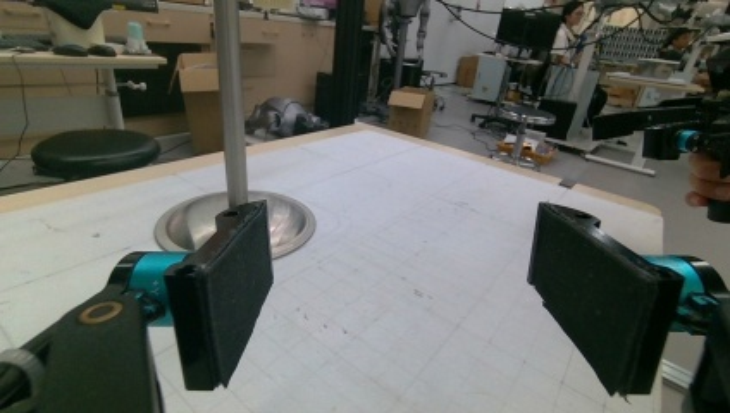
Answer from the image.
How far back from the lens is the spot at (37,100)?
Options: 1.6m | 2.5m
1.6m

How far back from the lens is the spot at (618,191)?
Options: 4.8m | 2.4m | 3.4m
2.4m

How far back from the lens is the spot at (9,147)?
Options: 6.1m | 0.8m | 3.1m | 1.6m
1.6m

How far back from the lens is the spot at (727,190)?
Options: 0.9m | 1.4m | 0.5m | 0.3m
0.3m

How far back from the lens is the spot at (212,55)?
Options: 0.5m | 2.4m | 1.1m | 5.1m
2.4m

How far back from the lens is the spot at (686,243)?
Options: 0.9m | 1.8m | 0.5m
1.8m

Is distance camera to the spot at (86,85) smaller than 0.8m?
Options: No | Yes
No

If you measured straight from the spot at (37,100) to the spot at (212,55) with a ruler, what would you get?
Options: 1.5m | 1.0m
1.0m

